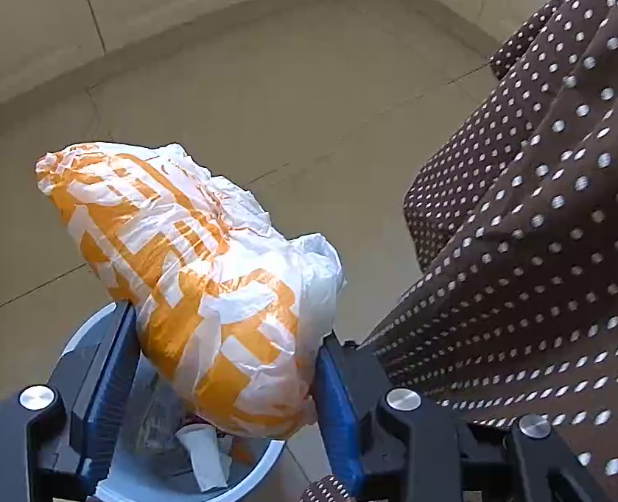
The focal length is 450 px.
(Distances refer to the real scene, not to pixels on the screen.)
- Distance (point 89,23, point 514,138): 94.6 centimetres
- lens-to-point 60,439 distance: 6.5 centimetres
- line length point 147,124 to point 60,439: 95.3 centimetres
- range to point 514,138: 22.8 centimetres
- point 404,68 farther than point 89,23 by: 22.0 centimetres
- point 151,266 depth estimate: 11.0 centimetres
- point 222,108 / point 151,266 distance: 90.4 centimetres
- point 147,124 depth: 91.3 centimetres
